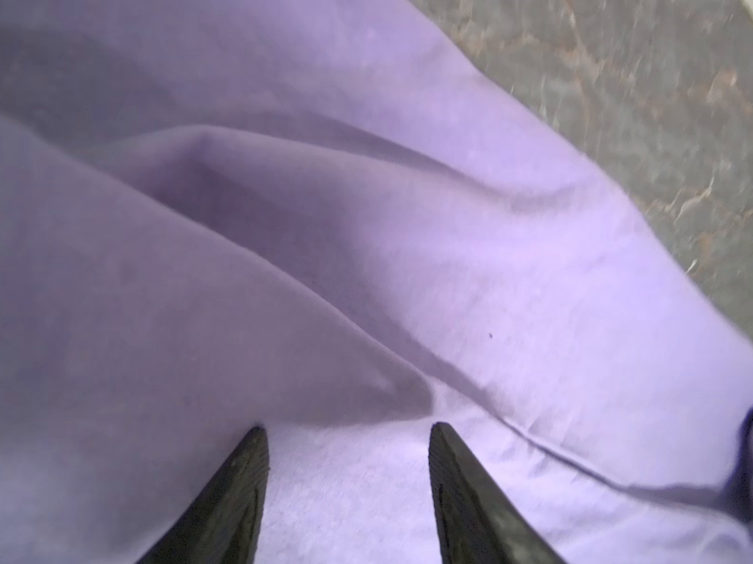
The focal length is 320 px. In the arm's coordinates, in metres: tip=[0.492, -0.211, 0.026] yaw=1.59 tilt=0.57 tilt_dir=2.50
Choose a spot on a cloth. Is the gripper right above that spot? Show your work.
Cloth: at (297, 167)
Going straight down, the gripper lands at: (330, 428)
Offset right in the picture ≈ -0.011 m
Offset up in the picture ≈ 0.080 m
Picture right, in the arm's axes = (cos(yaw), sin(yaw)) = (cos(1.59), sin(1.59)) = (-0.019, 1.000)
Picture up, in the arm's axes = (-sin(yaw), cos(yaw)) = (-1.000, -0.019)
Move = offset right · picture right + offset up · picture up = -0.011 · (-0.019, 1.000) + 0.080 · (-1.000, -0.019) = (-0.080, -0.013) m
Target = tip + move = (0.492, -0.211) + (-0.080, -0.013) = (0.412, -0.224) m
Length of the move = √((-0.080)² + (-0.013)²) = 0.081 m
Lined up (within 0.02 m)? 0.081 ≥ 0.02, so no
